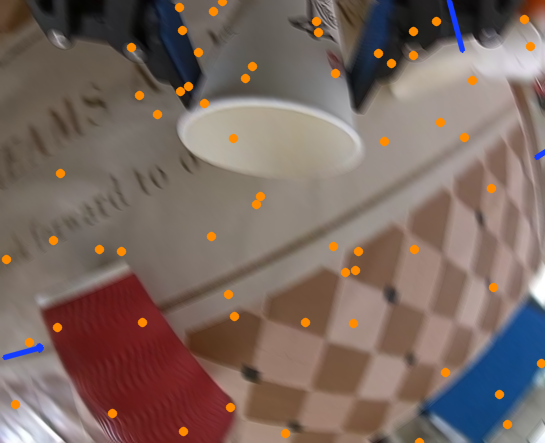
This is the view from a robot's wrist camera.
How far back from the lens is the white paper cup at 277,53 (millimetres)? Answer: approximately 74 millimetres
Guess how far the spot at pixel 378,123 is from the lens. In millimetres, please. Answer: approximately 185 millimetres
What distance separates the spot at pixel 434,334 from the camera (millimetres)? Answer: approximately 227 millimetres
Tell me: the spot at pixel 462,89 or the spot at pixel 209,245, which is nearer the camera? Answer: the spot at pixel 209,245
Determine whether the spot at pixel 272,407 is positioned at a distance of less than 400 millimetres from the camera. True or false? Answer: true
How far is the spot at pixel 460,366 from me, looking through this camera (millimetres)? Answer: approximately 249 millimetres
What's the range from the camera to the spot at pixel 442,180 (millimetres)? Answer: approximately 204 millimetres
